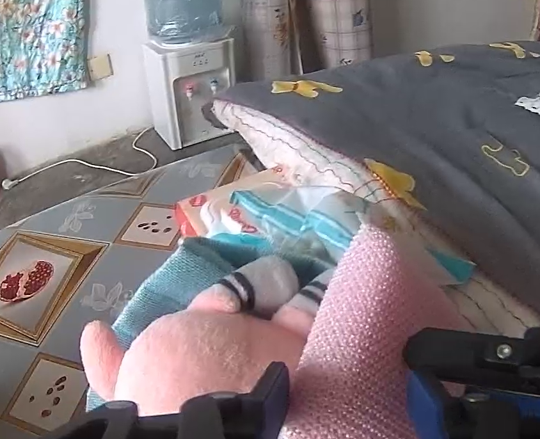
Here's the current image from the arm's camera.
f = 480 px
Input: In the actual world, the pink bubble-wrap sheet at (x=362, y=391) is how far from the surface at (x=261, y=16)?
Output: about 163.9 cm
Input: In the actual world, the surface at (x=328, y=108) is how far from the surface at (x=496, y=80)?
Output: about 29.2 cm
Input: In the actual world, the surface at (x=153, y=290) is how far from the surface at (x=458, y=152)?
Output: about 34.9 cm
Input: In the actual world, the surface at (x=132, y=91) is how far from the surface at (x=476, y=130)?
Output: about 146.2 cm
Input: Depth estimate for the pink bubble-wrap sheet at (x=362, y=391), please.
Output: about 14.4 cm
Input: The surface at (x=496, y=80) and the surface at (x=328, y=108): which of them is farther from the lens?
Output: the surface at (x=496, y=80)
Input: Less than 82 cm between the lens and the surface at (x=132, y=91)?
Output: no
